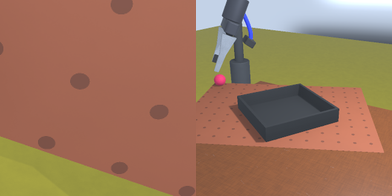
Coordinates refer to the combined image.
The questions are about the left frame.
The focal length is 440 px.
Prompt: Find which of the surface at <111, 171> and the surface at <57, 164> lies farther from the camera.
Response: the surface at <57, 164>

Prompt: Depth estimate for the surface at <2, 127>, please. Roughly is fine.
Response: around 21 centimetres

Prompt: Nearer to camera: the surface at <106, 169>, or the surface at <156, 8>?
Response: the surface at <156, 8>

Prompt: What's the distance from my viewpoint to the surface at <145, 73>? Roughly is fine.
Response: around 19 centimetres

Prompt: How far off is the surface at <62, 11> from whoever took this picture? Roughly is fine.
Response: around 18 centimetres

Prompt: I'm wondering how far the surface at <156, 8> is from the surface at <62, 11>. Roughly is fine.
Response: around 4 centimetres

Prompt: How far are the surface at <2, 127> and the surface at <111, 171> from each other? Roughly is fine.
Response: around 6 centimetres

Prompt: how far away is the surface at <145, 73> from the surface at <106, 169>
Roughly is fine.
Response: around 6 centimetres

